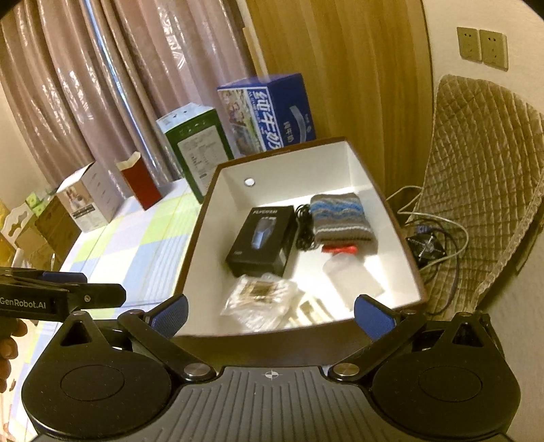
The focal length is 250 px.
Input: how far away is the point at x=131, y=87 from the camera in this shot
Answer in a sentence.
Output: The point at x=131, y=87 appears at a camera distance of 1141 millimeters.
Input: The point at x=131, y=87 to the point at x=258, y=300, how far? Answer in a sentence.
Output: In the real scene, the point at x=131, y=87 and the point at x=258, y=300 are separated by 1504 millimeters, point to point.
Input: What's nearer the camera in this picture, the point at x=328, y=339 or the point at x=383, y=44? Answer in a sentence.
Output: Between the point at x=328, y=339 and the point at x=383, y=44, the lens is nearest to the point at x=328, y=339.
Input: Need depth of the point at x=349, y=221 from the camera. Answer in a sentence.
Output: The image puts the point at x=349, y=221 at a depth of 368 millimeters.
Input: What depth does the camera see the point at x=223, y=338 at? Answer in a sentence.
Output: The point at x=223, y=338 appears at a camera distance of 209 millimeters.
